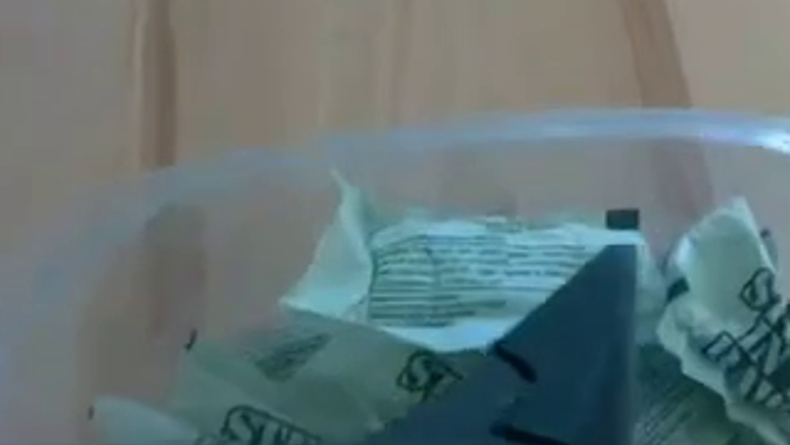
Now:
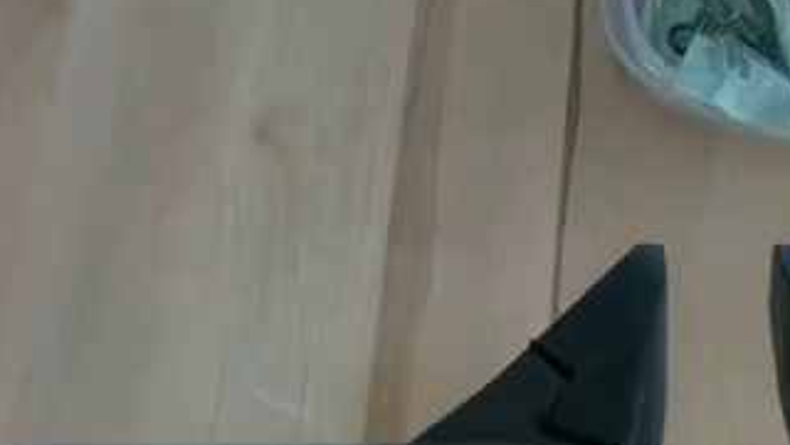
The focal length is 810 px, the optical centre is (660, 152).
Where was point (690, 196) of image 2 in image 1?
out of view
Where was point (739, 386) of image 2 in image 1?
out of view
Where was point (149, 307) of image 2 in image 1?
out of view
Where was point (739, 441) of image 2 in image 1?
out of view
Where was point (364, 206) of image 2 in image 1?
out of view
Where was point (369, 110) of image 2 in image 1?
out of view
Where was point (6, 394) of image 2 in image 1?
out of view
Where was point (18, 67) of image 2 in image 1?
out of view
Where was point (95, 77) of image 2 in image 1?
out of view
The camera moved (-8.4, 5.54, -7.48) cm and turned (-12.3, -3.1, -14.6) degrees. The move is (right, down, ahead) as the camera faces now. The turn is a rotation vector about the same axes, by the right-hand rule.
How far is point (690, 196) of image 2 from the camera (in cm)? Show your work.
In image 1: out of view, so can't triangulate
Depth: about 22.1 cm
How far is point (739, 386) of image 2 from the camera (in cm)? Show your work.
In image 1: out of view, so can't triangulate
Depth: about 21.2 cm
